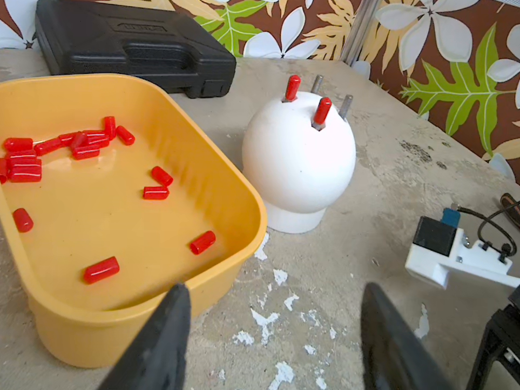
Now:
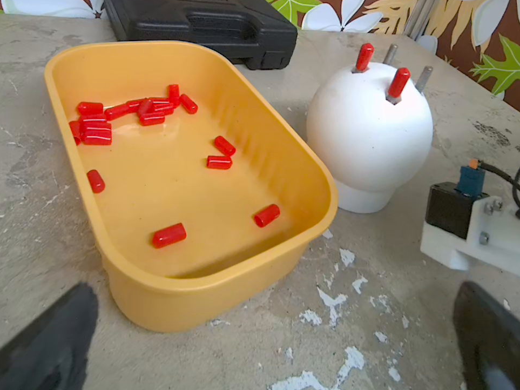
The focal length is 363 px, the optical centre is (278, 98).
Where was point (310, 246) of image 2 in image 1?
[245, 269]
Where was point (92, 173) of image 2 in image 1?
[18, 212]
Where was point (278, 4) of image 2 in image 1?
[219, 33]
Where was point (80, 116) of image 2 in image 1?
[6, 153]
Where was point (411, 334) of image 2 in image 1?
[337, 344]
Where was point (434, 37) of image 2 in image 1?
[367, 62]
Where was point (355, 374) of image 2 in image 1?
[284, 387]
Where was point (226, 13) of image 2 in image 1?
[165, 43]
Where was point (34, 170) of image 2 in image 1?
out of view
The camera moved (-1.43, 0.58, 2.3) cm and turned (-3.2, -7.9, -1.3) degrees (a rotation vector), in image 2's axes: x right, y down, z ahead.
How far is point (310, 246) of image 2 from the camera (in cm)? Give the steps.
In image 1: (245, 269)
Lens distortion: small, but non-square pixels can throw off triangulation
Depth ≈ 30.1 cm
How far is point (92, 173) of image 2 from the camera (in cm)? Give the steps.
In image 1: (18, 212)
Lens distortion: small, but non-square pixels can throw off triangulation
Depth ≈ 28.6 cm
